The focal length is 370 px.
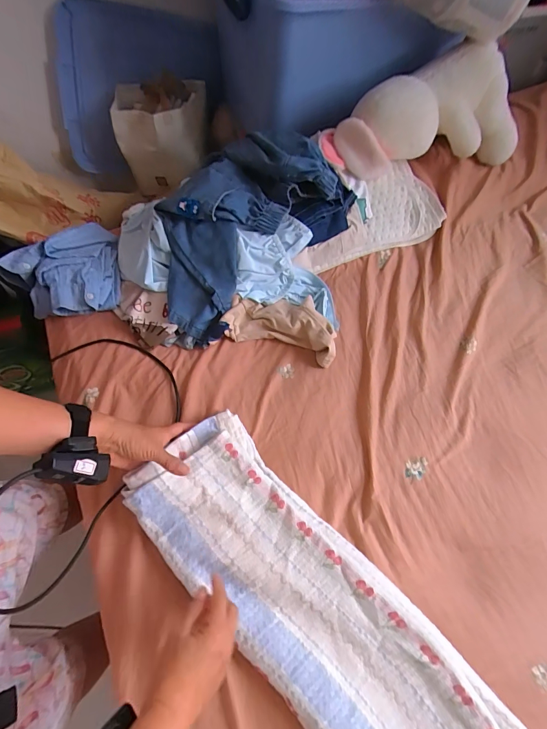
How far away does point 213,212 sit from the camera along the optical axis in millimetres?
596

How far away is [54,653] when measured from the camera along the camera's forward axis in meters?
0.508

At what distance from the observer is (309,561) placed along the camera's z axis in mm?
483

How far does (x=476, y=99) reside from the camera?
689 mm

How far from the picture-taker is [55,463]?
0.365 m

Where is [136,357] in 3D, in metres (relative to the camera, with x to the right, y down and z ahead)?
(-0.232, -0.013, 0.619)

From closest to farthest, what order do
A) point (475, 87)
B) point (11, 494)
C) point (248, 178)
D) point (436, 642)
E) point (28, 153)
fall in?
1. point (436, 642)
2. point (11, 494)
3. point (248, 178)
4. point (475, 87)
5. point (28, 153)

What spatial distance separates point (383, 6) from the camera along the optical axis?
62.7 centimetres

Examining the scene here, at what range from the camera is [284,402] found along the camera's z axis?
1.938ft

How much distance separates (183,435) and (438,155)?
78.0 cm

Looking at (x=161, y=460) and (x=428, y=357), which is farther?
(x=428, y=357)

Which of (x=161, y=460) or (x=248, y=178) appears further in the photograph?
(x=248, y=178)

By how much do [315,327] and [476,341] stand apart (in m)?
0.278

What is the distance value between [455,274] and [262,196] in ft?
1.238

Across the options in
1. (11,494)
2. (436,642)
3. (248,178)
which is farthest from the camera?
(248,178)

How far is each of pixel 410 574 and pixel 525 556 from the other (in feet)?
0.546

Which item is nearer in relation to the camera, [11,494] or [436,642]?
[436,642]

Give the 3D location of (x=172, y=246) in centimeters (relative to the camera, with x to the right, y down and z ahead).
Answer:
(-17.0, -20.0, 62.1)

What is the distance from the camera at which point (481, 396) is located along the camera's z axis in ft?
1.941

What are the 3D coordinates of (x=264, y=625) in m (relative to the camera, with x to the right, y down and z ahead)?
(-0.011, 0.328, 0.460)

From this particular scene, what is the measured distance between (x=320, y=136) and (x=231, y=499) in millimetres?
667

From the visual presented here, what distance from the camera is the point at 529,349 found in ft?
2.043

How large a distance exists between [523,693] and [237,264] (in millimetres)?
694
